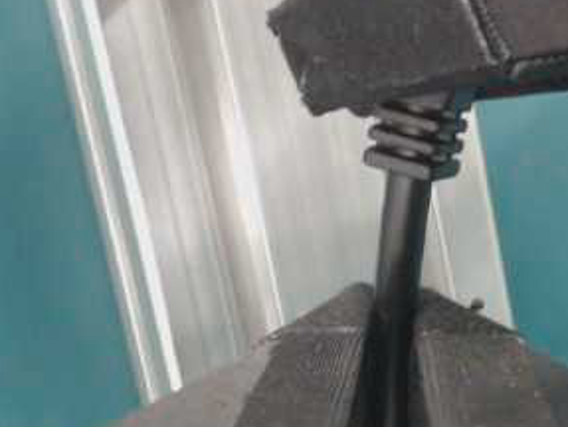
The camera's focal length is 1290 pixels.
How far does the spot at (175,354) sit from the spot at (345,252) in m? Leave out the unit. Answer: 0.034
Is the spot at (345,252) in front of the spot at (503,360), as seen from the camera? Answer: nope
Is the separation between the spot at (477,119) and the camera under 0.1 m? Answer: nope
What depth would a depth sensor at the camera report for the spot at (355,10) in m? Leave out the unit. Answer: 0.127
